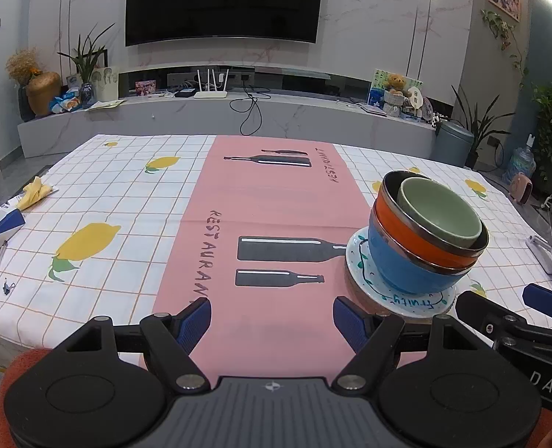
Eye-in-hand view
### Tell me the distance from the viewpoint to point 483,262. Give it in metres.
0.353 metres.

### Is point 102,300 or is point 172,117 the farther one from the camera?
Point 172,117.

### What's the distance to point 303,28 from the camera position? Give it in metres.
1.322 metres.

### How far is point 326,229 from where the picture was taken? Give it in metres.
0.380 metres.

